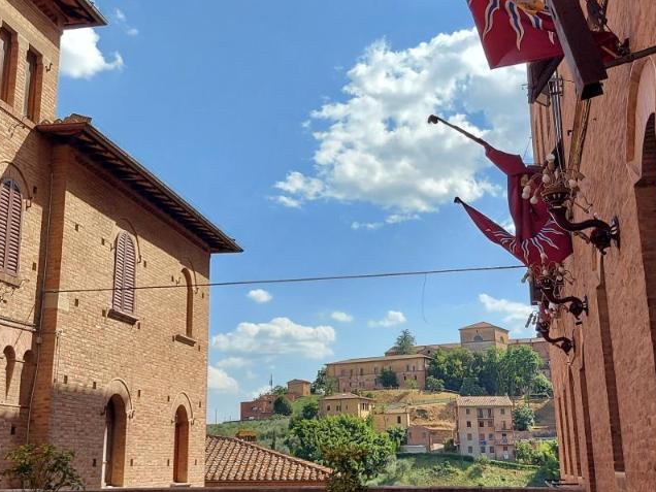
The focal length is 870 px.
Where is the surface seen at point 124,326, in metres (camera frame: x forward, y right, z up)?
(21.08, -4.93, -1.93)

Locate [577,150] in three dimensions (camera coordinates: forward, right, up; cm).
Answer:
(1027, 293, 114)

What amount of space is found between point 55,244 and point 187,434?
838 cm

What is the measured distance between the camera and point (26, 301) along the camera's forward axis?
17366 millimetres

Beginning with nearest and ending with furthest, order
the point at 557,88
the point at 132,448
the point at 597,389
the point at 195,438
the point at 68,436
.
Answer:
the point at 597,389 < the point at 557,88 < the point at 68,436 < the point at 132,448 < the point at 195,438

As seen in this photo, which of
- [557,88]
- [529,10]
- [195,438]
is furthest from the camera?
[195,438]

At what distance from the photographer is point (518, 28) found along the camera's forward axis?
5.86m

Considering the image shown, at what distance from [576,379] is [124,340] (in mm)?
10830

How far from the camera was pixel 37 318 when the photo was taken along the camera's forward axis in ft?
58.0

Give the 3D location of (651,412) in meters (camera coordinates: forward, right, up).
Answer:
(5.97, 2.17, -1.11)

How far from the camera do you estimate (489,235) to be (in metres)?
10.1

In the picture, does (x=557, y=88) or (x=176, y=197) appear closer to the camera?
(x=557, y=88)

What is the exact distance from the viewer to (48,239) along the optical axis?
1822cm

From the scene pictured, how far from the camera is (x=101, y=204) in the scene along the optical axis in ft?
66.7

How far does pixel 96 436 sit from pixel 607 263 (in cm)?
1413

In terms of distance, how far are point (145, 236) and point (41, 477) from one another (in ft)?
29.3

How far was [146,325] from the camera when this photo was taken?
22454 millimetres

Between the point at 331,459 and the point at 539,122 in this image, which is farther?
the point at 539,122

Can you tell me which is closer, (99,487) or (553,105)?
(553,105)

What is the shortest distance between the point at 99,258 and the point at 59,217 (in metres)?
1.81

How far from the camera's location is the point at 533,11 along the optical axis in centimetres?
586

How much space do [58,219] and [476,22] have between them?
14.3 metres

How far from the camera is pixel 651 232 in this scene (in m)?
5.71
